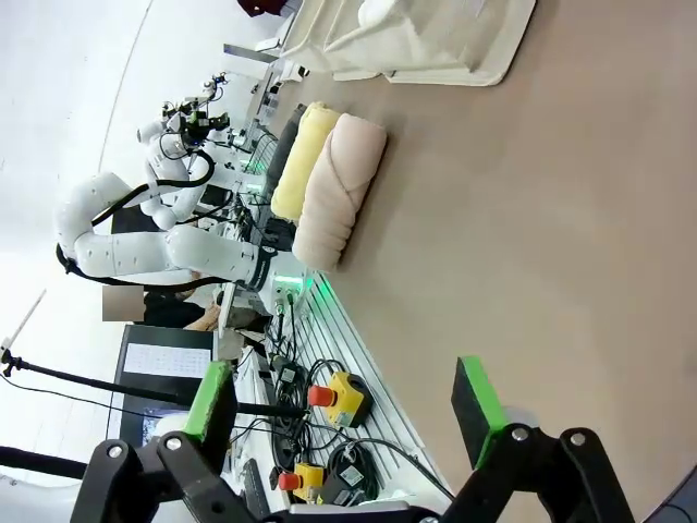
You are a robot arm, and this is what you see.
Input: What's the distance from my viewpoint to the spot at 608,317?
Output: about 20.3cm
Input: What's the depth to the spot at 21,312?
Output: about 263.2cm
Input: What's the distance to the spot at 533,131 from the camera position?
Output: about 28.9cm
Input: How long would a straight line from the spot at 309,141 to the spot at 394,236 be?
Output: about 30.6cm
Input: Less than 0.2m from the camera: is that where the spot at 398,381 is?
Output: no
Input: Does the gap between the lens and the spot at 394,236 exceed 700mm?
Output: no
